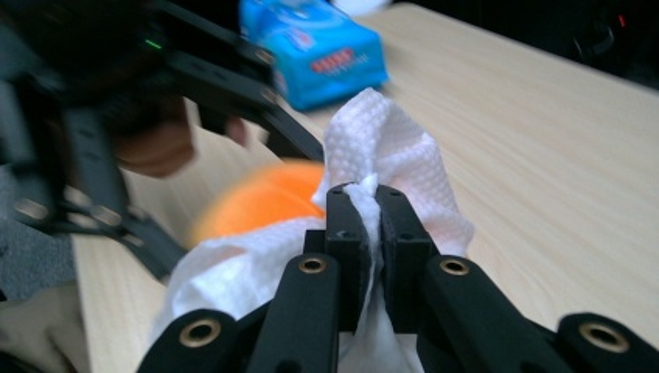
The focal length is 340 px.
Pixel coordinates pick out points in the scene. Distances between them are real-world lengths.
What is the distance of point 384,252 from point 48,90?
0.442 ft

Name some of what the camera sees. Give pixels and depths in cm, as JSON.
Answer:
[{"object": "white wipe", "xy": [389, 156], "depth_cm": 13.3}]

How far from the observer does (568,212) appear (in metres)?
0.267

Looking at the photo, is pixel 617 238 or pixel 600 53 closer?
pixel 617 238

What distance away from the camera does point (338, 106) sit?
1.248 feet

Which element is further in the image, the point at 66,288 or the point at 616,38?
the point at 616,38

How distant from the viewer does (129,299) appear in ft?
0.716

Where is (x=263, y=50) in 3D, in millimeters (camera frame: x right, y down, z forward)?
(-32, -65, 162)

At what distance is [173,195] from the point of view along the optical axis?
28.6 centimetres

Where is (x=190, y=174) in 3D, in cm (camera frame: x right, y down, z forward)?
(-12.5, -1.0, 30.4)

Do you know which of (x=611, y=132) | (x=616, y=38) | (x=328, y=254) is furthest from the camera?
(x=616, y=38)

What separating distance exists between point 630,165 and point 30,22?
42.5 centimetres

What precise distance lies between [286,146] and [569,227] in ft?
0.765

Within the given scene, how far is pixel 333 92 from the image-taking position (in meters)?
0.364

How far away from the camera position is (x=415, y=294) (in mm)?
77

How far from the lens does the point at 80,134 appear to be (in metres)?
0.125

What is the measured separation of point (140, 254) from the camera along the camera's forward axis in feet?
0.381

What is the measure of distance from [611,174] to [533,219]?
0.340 ft
